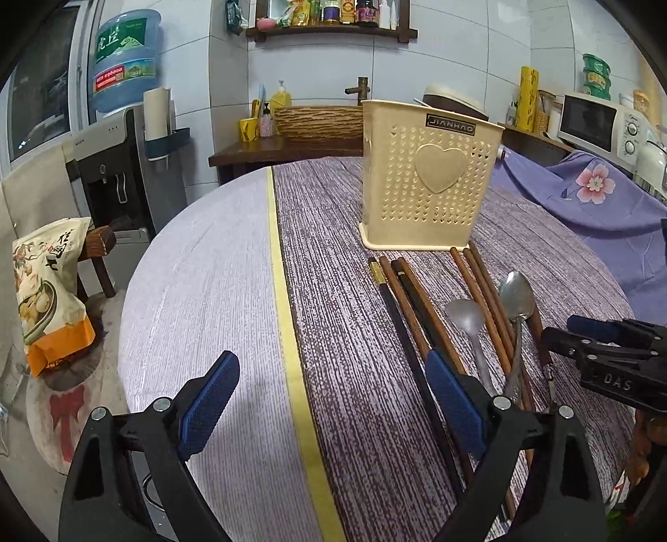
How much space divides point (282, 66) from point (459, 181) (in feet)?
3.845

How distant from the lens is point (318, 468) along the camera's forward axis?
0.361ft

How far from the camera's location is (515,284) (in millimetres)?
206

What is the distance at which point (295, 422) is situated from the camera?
13.2cm

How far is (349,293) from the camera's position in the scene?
0.220 m

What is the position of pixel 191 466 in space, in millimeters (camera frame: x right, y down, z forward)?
(-81, 106, 101)

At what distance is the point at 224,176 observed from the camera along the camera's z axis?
2.806 feet

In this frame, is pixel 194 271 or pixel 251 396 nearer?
pixel 251 396

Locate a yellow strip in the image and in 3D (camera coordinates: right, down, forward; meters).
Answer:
(288, 334), at (-0.033, 0.039, 0.184)

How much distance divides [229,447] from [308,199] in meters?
0.349

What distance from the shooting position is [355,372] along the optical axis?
160 mm

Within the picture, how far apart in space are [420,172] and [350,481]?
24.8 cm

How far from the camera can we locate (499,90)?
838 mm

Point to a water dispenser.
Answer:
(121,167)

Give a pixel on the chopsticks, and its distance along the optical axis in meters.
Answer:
[400,321], 0.191 meters

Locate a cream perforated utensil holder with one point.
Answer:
[425,175]

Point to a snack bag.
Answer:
(46, 292)

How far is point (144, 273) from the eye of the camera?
0.237 m

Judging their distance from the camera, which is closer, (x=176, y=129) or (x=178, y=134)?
(x=178, y=134)

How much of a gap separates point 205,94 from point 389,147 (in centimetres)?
85.9

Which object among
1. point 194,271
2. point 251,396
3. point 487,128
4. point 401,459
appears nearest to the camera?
point 401,459

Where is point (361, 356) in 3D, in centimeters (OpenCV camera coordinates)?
(1.9, 5.2, 17.0)
